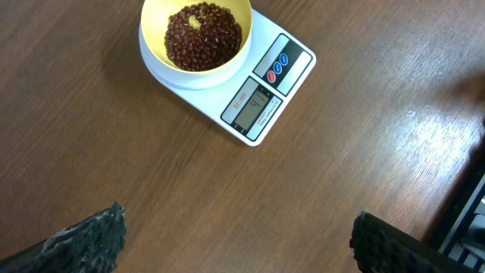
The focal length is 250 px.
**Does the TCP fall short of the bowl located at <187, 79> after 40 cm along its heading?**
No.

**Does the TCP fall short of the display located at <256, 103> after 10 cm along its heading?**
Yes.

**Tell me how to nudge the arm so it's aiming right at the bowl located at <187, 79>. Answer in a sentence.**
Translate 6.3 cm left and 0.7 cm up.

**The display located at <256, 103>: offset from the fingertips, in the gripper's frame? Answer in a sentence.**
It's 1.8 cm right, 3.0 cm down and 23.6 cm forward in the gripper's frame.

